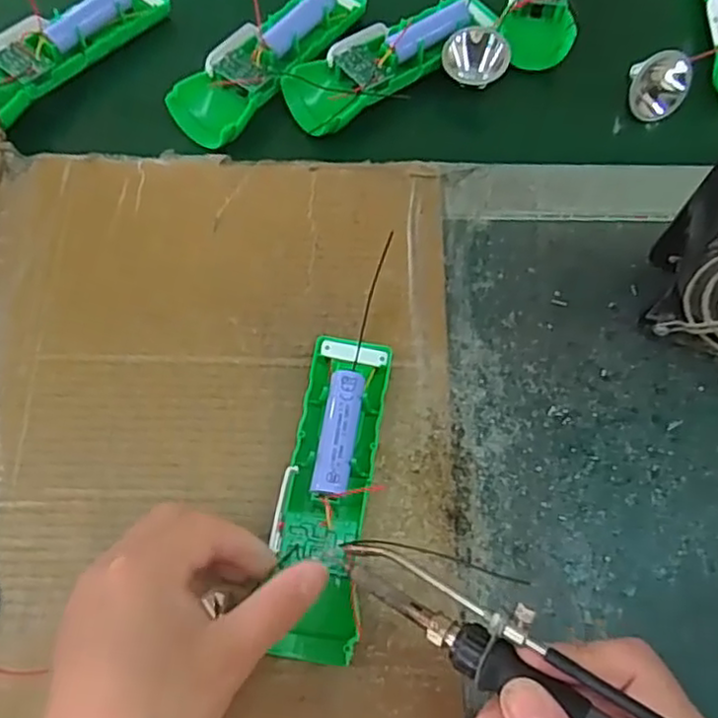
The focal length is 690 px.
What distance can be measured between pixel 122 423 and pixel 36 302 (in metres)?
0.09

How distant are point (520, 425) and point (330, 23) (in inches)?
10.99

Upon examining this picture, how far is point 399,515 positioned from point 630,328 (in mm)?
172

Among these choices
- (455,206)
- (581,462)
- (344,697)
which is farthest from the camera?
(455,206)

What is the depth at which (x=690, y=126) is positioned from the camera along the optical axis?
438 millimetres

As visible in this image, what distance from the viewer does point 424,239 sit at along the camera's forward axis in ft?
1.33

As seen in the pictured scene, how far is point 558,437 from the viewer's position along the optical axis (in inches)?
14.76

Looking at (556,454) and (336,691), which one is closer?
(336,691)

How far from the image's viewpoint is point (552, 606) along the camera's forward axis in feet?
1.13

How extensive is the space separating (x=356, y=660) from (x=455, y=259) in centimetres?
22.7

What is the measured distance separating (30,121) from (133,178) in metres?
0.09

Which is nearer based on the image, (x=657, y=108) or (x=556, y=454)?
(x=556, y=454)

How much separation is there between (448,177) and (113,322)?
0.22 meters

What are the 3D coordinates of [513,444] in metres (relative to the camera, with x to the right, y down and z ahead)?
(0.084, 0.047, 0.374)

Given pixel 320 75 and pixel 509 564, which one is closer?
pixel 509 564

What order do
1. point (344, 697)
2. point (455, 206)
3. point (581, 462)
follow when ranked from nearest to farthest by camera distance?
point (344, 697) → point (581, 462) → point (455, 206)

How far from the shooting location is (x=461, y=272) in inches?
16.01

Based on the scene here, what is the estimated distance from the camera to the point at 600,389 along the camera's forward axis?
0.38 m

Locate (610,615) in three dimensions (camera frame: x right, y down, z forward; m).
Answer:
(0.126, 0.129, 0.342)

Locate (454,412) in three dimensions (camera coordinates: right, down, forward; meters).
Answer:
(0.052, 0.030, 0.376)

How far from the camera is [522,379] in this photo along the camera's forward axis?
38.7cm

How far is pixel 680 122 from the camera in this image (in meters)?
0.44

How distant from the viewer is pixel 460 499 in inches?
14.22
